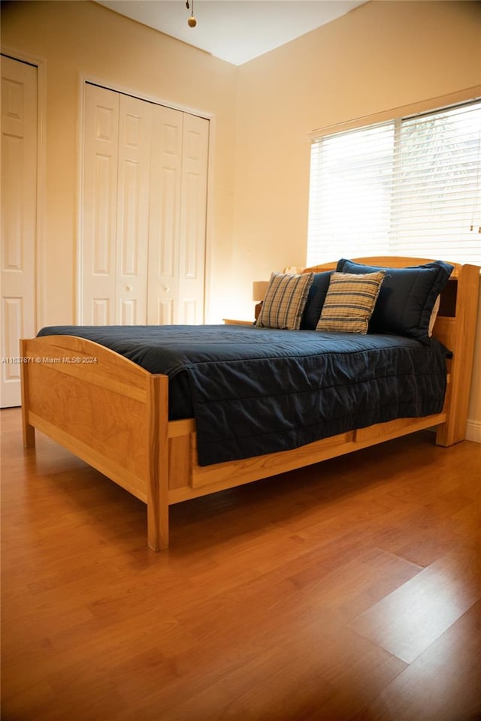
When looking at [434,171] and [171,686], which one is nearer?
[171,686]

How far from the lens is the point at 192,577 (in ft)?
5.09

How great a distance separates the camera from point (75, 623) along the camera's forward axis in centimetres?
131

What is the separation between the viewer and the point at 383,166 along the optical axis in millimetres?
3561

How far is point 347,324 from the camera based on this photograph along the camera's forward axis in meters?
2.84

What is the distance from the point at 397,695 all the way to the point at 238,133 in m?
4.51

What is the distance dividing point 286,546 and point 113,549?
0.57 m

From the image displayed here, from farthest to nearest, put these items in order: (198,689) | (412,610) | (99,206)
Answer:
1. (99,206)
2. (412,610)
3. (198,689)

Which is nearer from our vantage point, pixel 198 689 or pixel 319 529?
pixel 198 689

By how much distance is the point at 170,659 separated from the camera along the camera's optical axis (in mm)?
1193

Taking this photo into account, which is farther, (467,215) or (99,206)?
(99,206)

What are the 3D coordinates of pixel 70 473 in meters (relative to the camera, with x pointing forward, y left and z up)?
(2.37, 0.78, -0.52)

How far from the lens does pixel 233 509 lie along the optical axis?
6.74 ft

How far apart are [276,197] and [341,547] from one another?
10.7 ft

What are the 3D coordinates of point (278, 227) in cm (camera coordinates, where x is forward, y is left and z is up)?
(432, -32, 111)

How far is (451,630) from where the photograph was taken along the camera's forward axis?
4.38 feet

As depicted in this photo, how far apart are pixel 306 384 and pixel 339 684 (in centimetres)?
111

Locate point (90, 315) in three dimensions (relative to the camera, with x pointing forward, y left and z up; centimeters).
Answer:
(395, 114, 35)

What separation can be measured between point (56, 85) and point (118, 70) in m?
0.52

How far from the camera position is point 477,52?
2986 mm

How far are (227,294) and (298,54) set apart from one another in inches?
79.5

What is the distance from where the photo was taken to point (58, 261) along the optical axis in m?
3.75

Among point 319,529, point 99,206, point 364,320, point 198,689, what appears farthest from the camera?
point 99,206
